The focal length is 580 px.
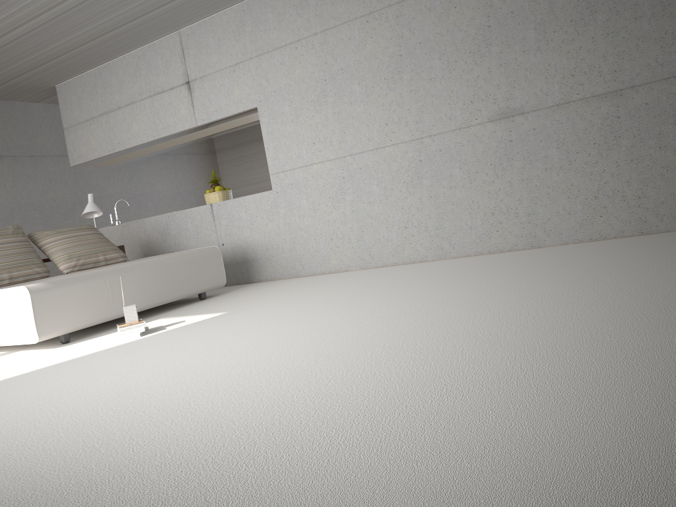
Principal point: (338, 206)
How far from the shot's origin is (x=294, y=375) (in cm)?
242

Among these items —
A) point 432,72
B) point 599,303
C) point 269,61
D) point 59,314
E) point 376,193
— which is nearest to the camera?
point 599,303

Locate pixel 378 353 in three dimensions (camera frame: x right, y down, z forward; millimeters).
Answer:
(176, 636, 2528)

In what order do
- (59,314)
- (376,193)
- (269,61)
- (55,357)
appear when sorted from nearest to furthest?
(55,357)
(59,314)
(376,193)
(269,61)

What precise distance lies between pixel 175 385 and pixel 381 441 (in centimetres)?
135

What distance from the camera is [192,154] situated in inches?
461

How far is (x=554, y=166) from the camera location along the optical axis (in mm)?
5011

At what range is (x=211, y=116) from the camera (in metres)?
6.91

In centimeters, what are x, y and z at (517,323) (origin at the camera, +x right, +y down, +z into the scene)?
(80, 52, 260)

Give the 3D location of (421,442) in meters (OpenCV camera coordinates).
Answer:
(0.22, 0.62, 1.53)

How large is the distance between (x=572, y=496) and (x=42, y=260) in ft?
20.3

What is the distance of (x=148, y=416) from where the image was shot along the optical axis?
2.22m

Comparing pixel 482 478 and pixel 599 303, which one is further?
pixel 599 303

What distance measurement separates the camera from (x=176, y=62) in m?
7.12

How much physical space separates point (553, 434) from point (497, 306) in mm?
1621

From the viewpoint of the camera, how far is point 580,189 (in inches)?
194

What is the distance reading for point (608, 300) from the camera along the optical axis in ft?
8.93

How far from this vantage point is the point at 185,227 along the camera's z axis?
23.9ft

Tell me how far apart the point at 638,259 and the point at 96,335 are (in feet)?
13.4

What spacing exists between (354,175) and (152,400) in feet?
12.6

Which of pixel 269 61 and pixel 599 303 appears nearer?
pixel 599 303

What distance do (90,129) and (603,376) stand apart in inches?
304

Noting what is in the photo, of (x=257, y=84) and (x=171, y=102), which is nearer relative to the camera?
(x=257, y=84)
